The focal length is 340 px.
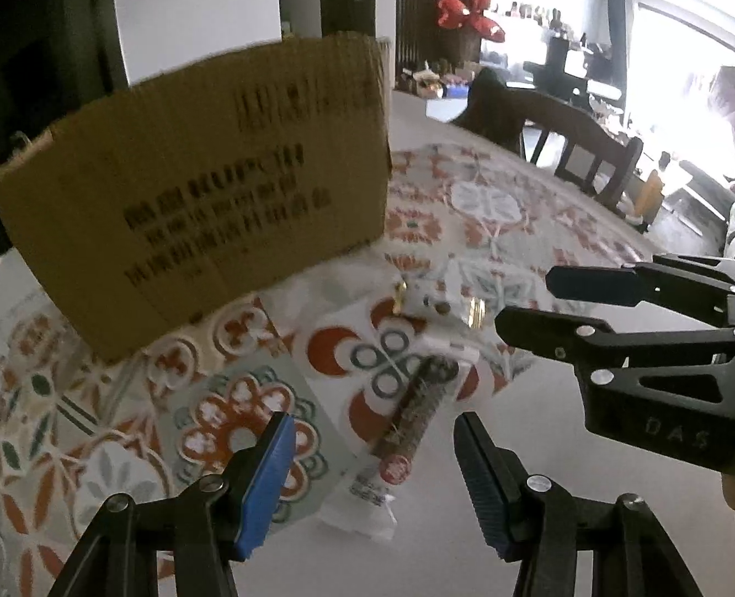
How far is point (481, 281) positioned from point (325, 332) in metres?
0.115

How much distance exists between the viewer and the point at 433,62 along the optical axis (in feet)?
7.007

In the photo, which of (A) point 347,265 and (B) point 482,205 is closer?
(A) point 347,265

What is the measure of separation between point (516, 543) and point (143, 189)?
199 millimetres

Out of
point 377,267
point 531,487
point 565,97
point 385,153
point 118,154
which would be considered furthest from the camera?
point 565,97

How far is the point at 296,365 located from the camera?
18.6 centimetres

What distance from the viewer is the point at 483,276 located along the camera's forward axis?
0.235 meters

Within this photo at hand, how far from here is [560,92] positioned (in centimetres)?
267.1

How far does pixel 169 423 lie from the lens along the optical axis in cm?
15.9

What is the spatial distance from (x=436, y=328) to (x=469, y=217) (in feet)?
0.444

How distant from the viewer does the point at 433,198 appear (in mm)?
311

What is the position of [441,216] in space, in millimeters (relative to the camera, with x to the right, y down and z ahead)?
(64, -73, 289)

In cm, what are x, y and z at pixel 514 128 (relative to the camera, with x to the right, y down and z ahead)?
(28.4, -34.2, 56.4)

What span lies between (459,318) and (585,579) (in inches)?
6.54

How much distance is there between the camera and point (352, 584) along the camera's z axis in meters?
0.106

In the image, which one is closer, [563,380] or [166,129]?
[166,129]

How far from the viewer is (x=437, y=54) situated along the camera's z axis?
2.121 meters

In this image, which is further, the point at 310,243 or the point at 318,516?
the point at 310,243

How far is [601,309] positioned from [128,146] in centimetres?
31.4

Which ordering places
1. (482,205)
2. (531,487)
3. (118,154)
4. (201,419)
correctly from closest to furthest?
1. (531,487)
2. (118,154)
3. (201,419)
4. (482,205)

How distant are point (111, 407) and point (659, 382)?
0.873 ft

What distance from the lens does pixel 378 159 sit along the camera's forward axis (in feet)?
0.682

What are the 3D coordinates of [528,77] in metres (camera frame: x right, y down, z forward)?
(1.596, -2.298, 2.629)
